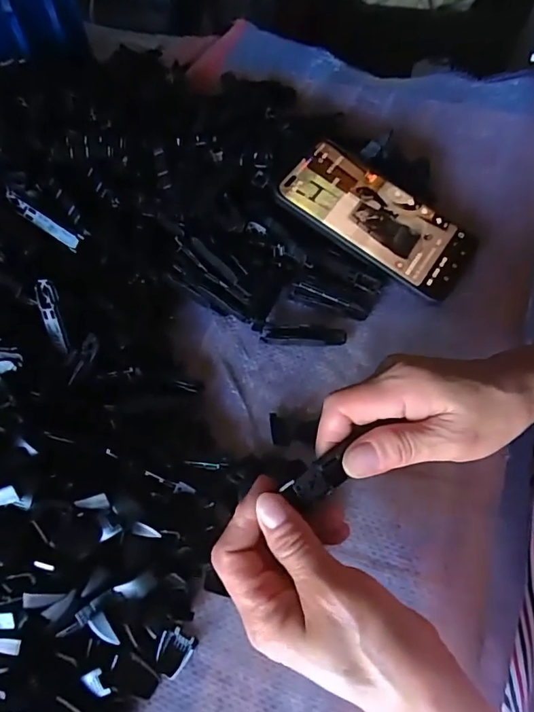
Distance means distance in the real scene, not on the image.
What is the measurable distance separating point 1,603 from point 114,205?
285mm

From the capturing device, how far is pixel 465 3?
105.7 centimetres

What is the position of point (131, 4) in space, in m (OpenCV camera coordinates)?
(-0.195, -0.505, 0.697)

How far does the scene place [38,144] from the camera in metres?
0.380

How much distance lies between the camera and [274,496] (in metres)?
0.238

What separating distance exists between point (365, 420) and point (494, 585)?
0.455 feet

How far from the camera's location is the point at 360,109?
0.517 m

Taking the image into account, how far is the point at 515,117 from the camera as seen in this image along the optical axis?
19.27 inches

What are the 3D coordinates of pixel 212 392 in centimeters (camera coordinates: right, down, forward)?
(-4.0, 2.7, 35.6)

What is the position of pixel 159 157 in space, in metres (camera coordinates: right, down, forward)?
(-0.088, -0.163, 0.399)

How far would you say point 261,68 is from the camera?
0.556 meters

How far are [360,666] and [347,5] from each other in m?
1.195

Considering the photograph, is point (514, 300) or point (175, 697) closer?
point (175, 697)

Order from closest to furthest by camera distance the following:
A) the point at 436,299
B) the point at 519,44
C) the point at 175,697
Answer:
the point at 175,697
the point at 436,299
the point at 519,44

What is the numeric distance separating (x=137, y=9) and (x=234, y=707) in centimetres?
83.3

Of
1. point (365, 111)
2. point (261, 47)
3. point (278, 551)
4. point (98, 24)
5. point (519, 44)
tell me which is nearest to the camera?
point (278, 551)

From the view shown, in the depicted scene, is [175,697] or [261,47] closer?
[175,697]

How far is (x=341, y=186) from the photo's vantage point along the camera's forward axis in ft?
1.335

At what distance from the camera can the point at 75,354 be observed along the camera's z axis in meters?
0.331

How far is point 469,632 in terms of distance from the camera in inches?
10.86

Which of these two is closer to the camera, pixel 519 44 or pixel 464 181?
pixel 464 181

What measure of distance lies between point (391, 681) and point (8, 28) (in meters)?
0.594

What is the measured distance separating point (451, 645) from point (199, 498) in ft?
0.553
